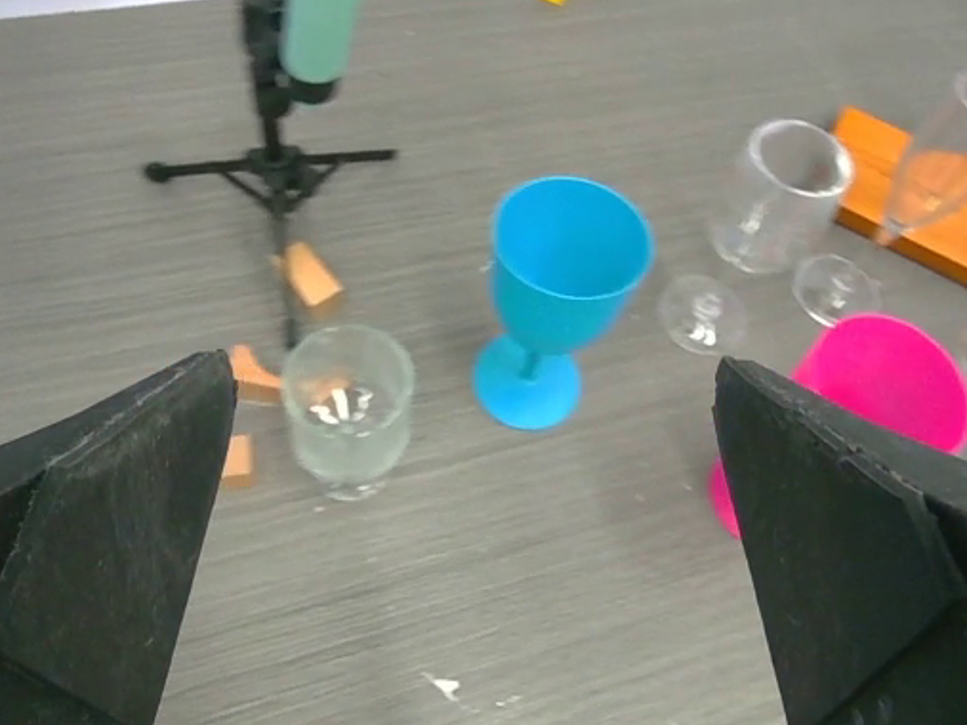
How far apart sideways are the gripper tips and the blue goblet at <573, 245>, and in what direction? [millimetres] right by 56 mm
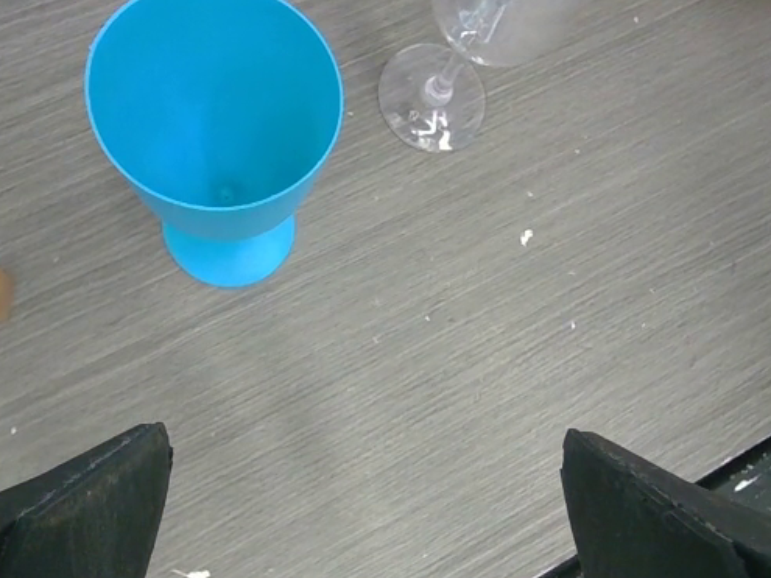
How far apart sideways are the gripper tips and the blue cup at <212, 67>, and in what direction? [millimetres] left by 62 mm
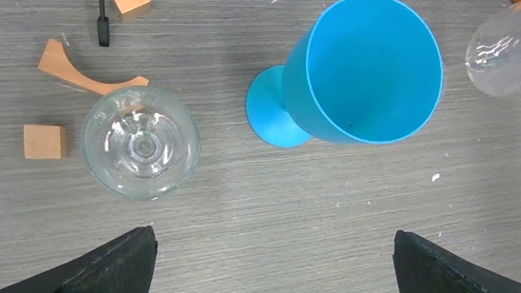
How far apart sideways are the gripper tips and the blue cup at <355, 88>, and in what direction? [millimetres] right by 60 mm
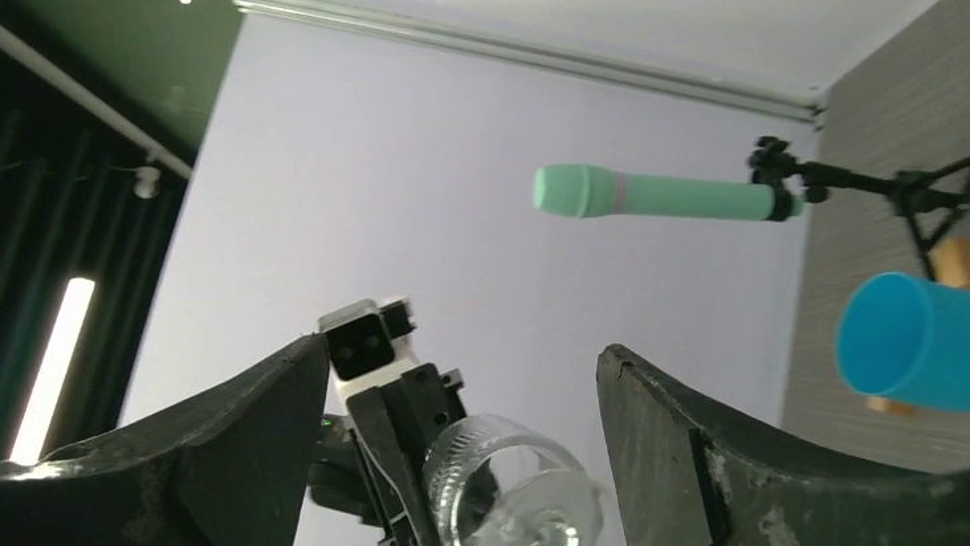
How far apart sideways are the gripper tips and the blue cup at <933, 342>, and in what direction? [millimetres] right by 265 mm
